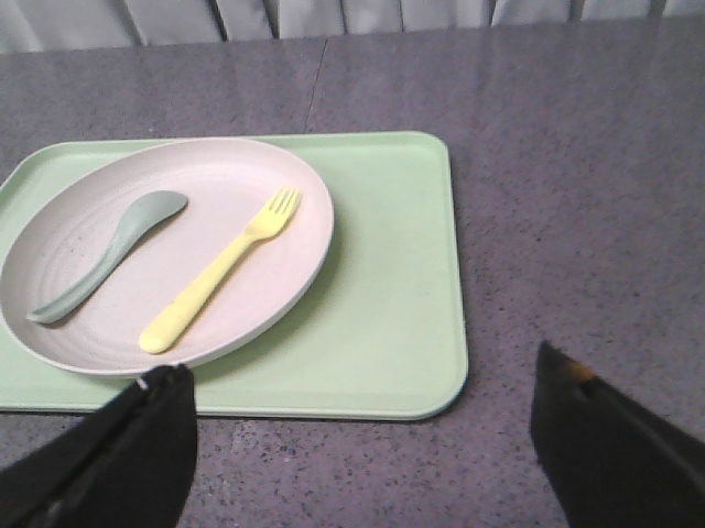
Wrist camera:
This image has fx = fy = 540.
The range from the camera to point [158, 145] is forty-five centimetres.
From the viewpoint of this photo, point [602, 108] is forty-eight centimetres away.
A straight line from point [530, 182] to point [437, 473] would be twenty-four centimetres long.
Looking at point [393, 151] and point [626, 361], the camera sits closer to point [626, 361].
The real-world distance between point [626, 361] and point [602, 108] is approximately twenty-seven centimetres.
